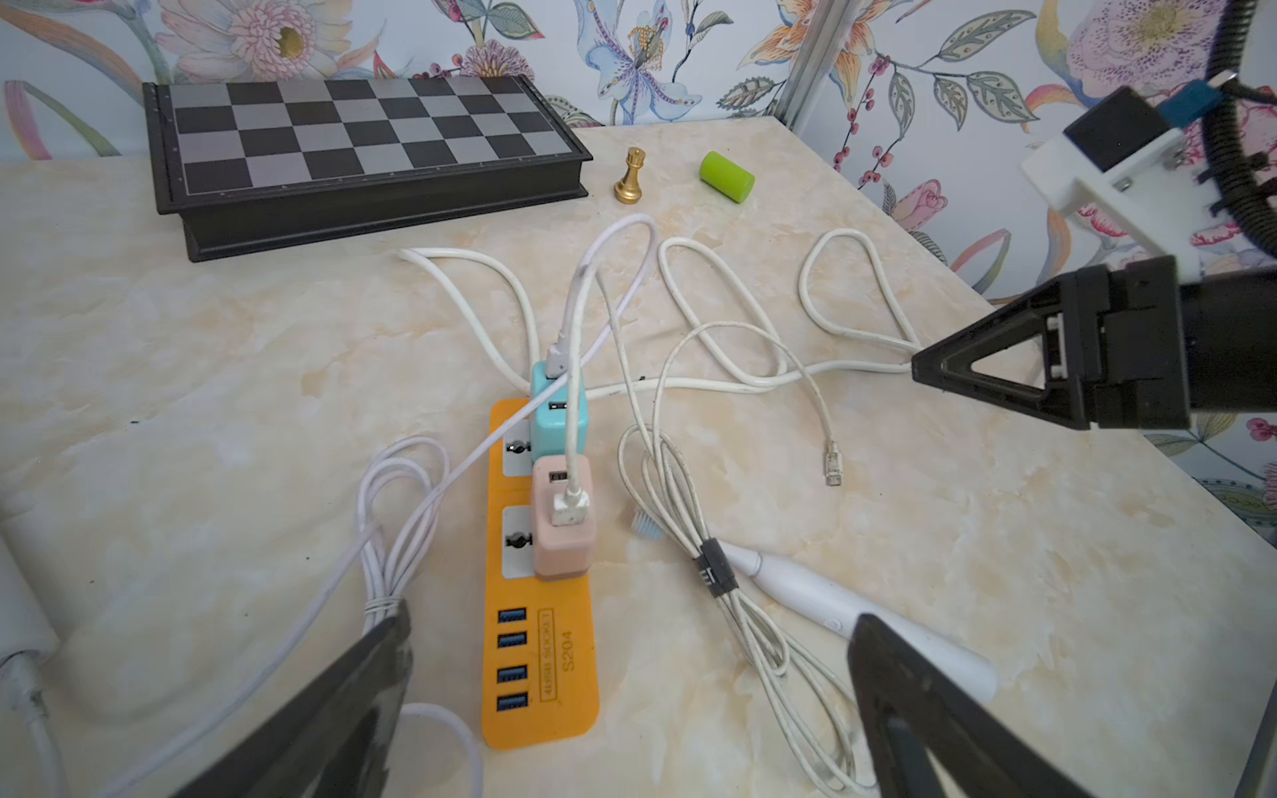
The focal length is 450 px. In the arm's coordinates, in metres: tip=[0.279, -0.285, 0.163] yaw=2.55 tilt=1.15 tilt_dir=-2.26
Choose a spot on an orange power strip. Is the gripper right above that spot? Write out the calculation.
Orange power strip: pixel (539, 664)
Where the gripper would land: (569, 703)
Gap right in the image ≈ -0.014 m
Gap up in the image ≈ 0.014 m
Image right, in the arm's axes = (cos(yaw), sin(yaw)) = (cos(2.55), sin(2.55)) = (-0.830, 0.558)
Image up, in the arm's axes = (-sin(yaw), cos(yaw)) = (-0.558, -0.830)
Move = gap right × image right + gap up × image up = -0.014 × (-0.830, 0.558) + 0.014 × (-0.558, -0.830) = (0.004, -0.019) m
Goal = tip + move = (0.279, -0.285) + (0.004, -0.019) = (0.283, -0.304) m
Length of the move = √(0.004² + (-0.019)²) = 0.019 m
Lined up (within 0.02 m)? 0.019 < 0.02, so yes
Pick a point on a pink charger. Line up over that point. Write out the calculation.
Pink charger: pixel (563, 532)
Where the gripper would land: (569, 703)
Gap right in the image ≈ -0.012 m
Gap up in the image ≈ 0.052 m
Image right, in the arm's axes = (cos(yaw), sin(yaw)) = (cos(2.55), sin(2.55)) = (-0.830, 0.558)
Image up, in the arm's axes = (-sin(yaw), cos(yaw)) = (-0.558, -0.830)
Move = gap right × image right + gap up × image up = -0.012 × (-0.830, 0.558) + 0.052 × (-0.558, -0.830) = (-0.019, -0.050) m
Goal = tip + move = (0.279, -0.285) + (-0.019, -0.050) = (0.260, -0.335) m
Length of the move = √((-0.019)² + (-0.050)²) = 0.053 m
Lined up before moving (within 0.02 m)? 0.053 ≥ 0.02, so no
